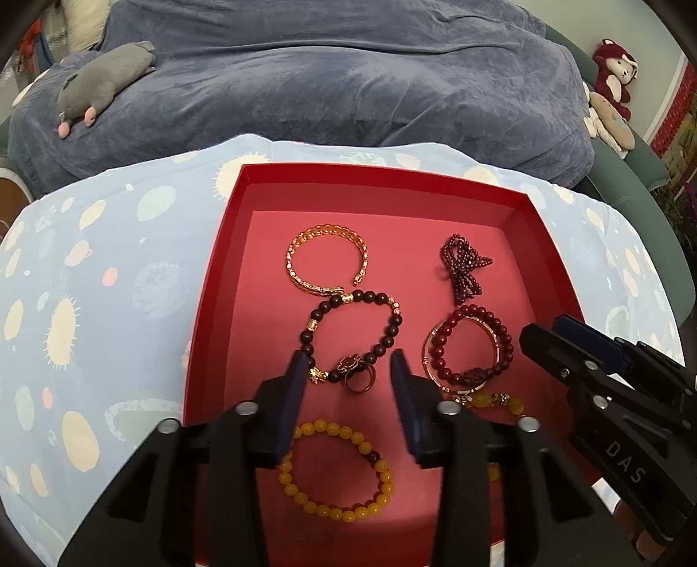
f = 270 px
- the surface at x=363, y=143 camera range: 65.3cm
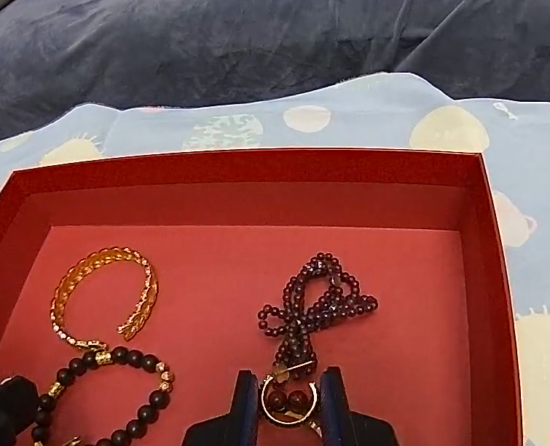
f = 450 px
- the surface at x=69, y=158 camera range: 30.0cm
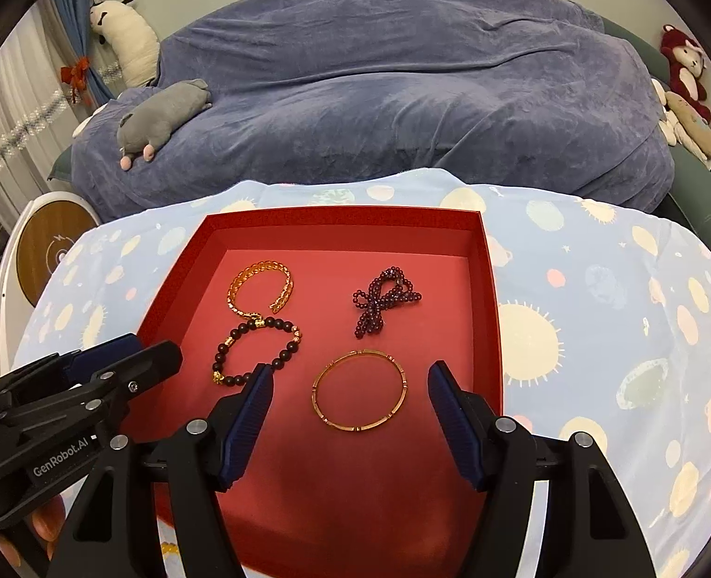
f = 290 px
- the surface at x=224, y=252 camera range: 27.4cm
